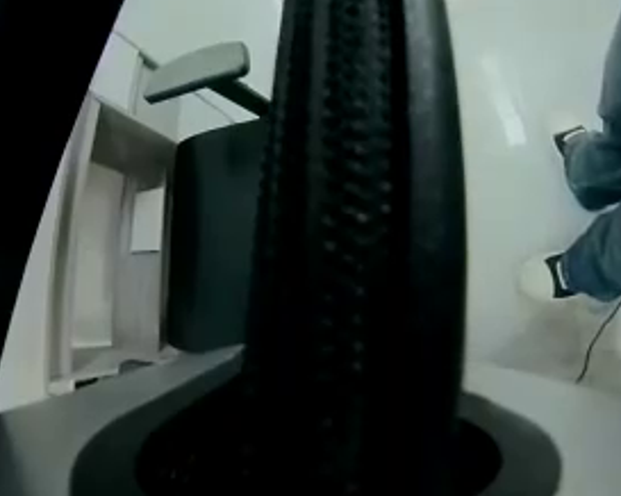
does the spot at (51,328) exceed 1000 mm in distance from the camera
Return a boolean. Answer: False
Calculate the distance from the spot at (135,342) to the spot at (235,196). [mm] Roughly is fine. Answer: 624
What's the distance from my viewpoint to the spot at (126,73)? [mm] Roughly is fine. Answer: 760
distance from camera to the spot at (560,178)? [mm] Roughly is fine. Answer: 871
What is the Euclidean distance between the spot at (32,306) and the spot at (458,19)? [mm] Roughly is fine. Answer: 1514
